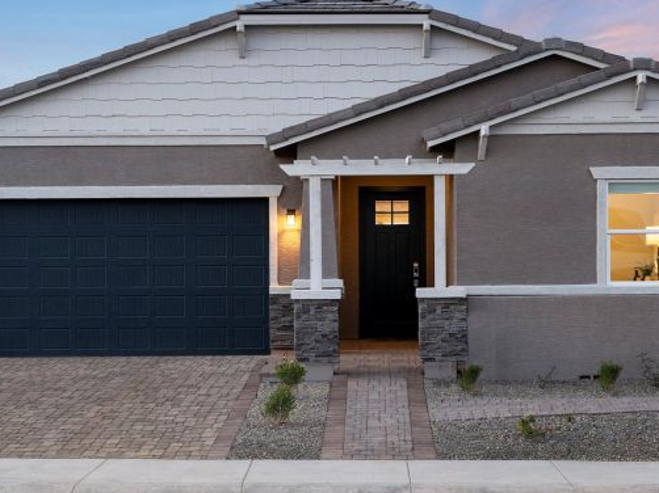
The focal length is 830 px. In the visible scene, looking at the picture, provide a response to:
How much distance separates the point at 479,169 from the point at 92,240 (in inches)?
264

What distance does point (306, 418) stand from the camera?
32.5 feet

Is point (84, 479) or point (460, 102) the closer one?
point (84, 479)

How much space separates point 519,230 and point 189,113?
6032 millimetres

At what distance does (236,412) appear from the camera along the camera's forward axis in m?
10.4

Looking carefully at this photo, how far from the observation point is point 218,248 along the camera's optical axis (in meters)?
14.1

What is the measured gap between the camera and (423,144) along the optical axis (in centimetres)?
1302

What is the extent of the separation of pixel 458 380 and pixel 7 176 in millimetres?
8270

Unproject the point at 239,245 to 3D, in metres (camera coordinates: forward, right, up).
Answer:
(14.10, -1.52, 0.01)

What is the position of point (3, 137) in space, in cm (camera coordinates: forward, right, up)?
(1411, -548, 185)

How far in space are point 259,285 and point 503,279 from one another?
4.36 metres

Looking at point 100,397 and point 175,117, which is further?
point 175,117

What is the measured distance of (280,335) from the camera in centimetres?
1394

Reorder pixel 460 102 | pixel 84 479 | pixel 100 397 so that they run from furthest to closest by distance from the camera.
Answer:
1. pixel 460 102
2. pixel 100 397
3. pixel 84 479

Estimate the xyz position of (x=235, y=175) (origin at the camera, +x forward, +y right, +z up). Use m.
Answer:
(14.05, -1.58, 1.21)

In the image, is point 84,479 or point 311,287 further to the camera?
point 311,287

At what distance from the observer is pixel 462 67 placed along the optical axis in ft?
47.0

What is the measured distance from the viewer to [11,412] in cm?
1061

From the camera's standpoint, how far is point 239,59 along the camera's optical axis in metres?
14.3

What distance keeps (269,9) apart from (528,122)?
5.15m

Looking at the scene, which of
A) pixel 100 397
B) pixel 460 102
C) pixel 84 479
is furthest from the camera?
pixel 460 102

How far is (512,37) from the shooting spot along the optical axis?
14.4m

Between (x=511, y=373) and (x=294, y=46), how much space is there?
672cm
